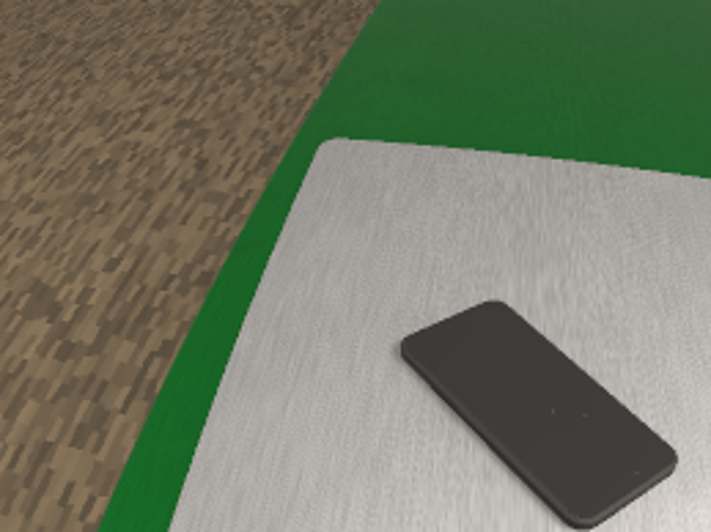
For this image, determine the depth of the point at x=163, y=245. ~1.70 meters.
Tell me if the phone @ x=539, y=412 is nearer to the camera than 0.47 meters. Yes.
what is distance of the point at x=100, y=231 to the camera ~1.75 meters.
